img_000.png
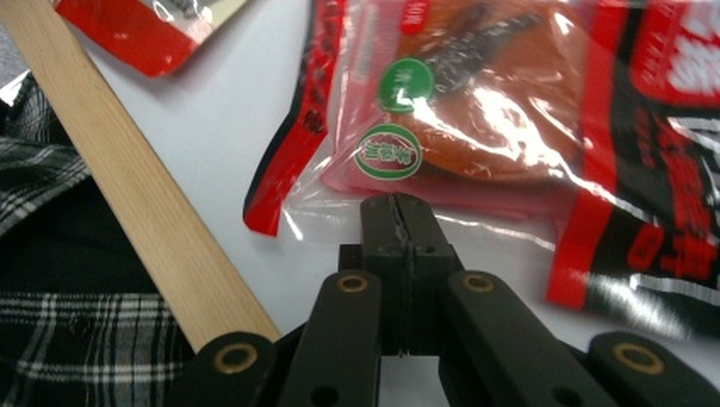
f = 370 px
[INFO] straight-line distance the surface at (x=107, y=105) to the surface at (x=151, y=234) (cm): 6.9
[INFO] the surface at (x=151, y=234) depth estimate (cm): 14.7
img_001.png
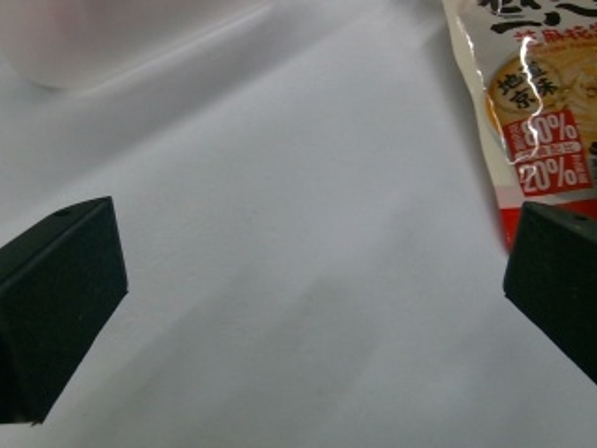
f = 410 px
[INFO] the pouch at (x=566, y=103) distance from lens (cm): 15.3
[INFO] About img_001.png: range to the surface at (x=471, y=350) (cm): 12.6
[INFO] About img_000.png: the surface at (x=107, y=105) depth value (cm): 16.8
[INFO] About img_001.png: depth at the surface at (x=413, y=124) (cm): 16.8
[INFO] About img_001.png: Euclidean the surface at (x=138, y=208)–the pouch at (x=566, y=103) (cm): 16.3
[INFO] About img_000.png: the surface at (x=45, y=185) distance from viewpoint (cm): 22.6
